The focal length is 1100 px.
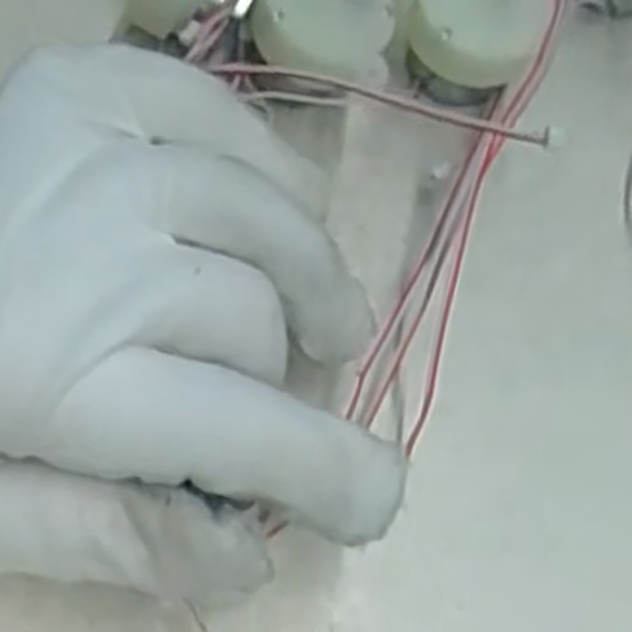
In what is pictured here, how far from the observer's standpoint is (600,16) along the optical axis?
30.9cm

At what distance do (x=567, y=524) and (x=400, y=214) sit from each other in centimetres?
8.2

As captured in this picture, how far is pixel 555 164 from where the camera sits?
29.3 centimetres

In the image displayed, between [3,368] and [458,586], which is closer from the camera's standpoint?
[3,368]

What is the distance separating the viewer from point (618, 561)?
25.1cm

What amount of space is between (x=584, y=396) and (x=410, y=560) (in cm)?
6.0

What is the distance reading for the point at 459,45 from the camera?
265mm

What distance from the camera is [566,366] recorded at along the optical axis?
0.889 feet

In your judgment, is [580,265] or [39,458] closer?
[39,458]

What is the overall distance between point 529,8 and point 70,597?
17.3 cm

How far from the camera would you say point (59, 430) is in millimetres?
183

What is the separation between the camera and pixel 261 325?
0.21m

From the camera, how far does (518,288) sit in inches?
10.88

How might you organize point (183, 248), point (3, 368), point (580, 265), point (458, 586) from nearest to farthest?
point (3, 368), point (183, 248), point (458, 586), point (580, 265)

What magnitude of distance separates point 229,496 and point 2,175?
7.0cm

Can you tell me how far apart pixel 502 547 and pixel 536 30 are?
0.395 ft

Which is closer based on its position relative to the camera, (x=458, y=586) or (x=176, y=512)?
(x=176, y=512)

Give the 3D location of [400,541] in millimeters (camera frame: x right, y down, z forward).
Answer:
(18, 49, 242)

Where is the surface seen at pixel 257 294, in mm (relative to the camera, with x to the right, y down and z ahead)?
(-11, -4, 208)

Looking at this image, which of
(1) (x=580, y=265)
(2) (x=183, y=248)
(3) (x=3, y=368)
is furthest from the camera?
(1) (x=580, y=265)

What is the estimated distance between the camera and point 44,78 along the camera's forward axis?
0.21 metres

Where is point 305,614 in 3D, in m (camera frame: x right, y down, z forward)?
(-0.002, 0.063, 0.229)
